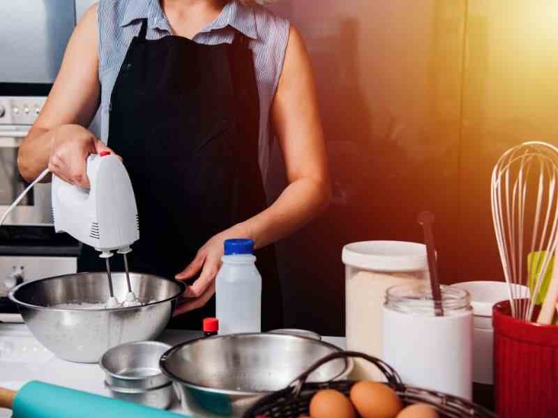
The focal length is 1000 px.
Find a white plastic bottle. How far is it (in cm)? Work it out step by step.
Location: (238, 289)
Endpoints: (238, 239), (238, 332)
Size in pixels = 332 - 239 = 93 px
Actual size ≈ 13.1 cm
Depth = focal length × actual size / size in pixels = 1000 × 13.1 / 93 = 140.9 cm
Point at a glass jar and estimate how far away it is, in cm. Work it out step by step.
Location: (430, 338)
Endpoints: (404, 285), (465, 398)
Size in pixels = √((465 - 404)² + (398 - 285)²) = 128 px
Actual size ≈ 15.2 cm
Depth = focal length × actual size / size in pixels = 1000 × 15.2 / 128 = 118.8 cm
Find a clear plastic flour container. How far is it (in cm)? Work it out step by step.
Location: (372, 292)
Endpoints: (351, 376), (391, 241)
Size in pixels = √((391 - 351)² + (376 - 241)²) = 141 px
Actual size ≈ 18.4 cm
Depth = focal length × actual size / size in pixels = 1000 × 18.4 / 141 = 130.5 cm
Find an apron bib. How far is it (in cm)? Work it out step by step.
Location: (189, 157)
Endpoints: (176, 36), (199, 327)
Size in pixels = √((199 - 176)² + (327 - 36)²) = 292 px
Actual size ≈ 57.2 cm
Depth = focal length × actual size / size in pixels = 1000 × 57.2 / 292 = 195.9 cm
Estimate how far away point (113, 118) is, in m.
1.944
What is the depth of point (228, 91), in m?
1.992
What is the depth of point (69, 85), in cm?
193.7
